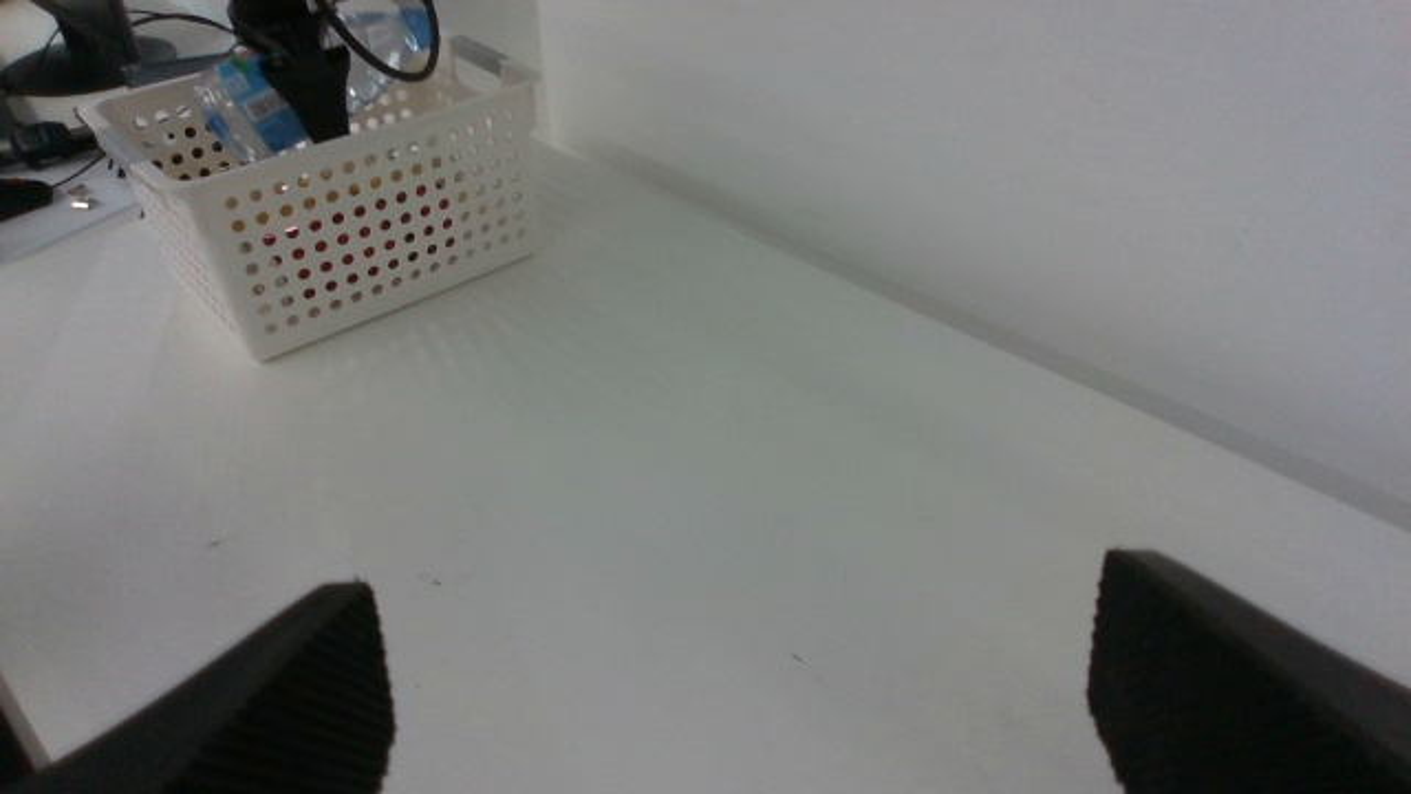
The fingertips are 12.8 inches off the table.
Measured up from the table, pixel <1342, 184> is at 6.4 inches.
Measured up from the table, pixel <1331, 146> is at 7.2 inches.
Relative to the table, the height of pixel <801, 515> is 0.0 inches.
